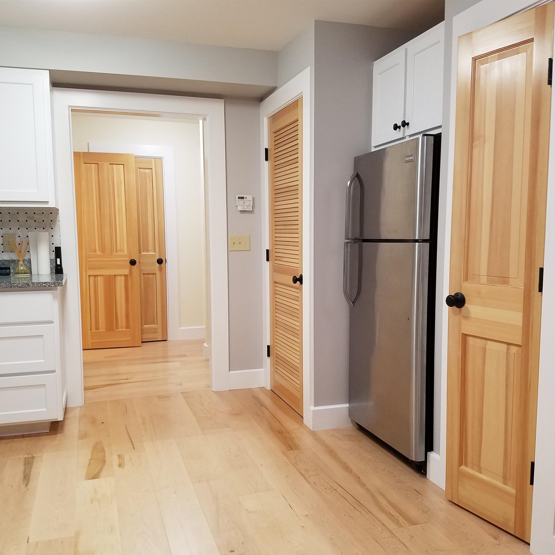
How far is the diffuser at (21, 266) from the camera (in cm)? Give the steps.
Endpoints: (20, 240), (22, 275)
Physical size ≈ 23.1 cm
Size in the image = √((22 - 20)² + (275 - 240)²) = 35 px
Focal length ≈ 560 px
Distance from the camera = focal length · physical size / size in the image = 560 · 23.1 / 35 = 369.6 cm
